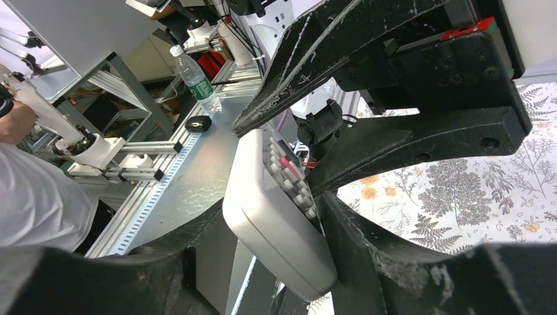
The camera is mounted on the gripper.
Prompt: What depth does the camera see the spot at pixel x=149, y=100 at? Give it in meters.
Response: 2.38 m

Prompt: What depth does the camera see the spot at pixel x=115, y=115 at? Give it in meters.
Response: 2.64 m

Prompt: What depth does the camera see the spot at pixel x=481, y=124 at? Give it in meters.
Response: 0.13 m

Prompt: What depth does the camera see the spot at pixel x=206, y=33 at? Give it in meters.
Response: 1.34 m

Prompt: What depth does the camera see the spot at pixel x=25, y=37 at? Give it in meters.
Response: 2.42 m

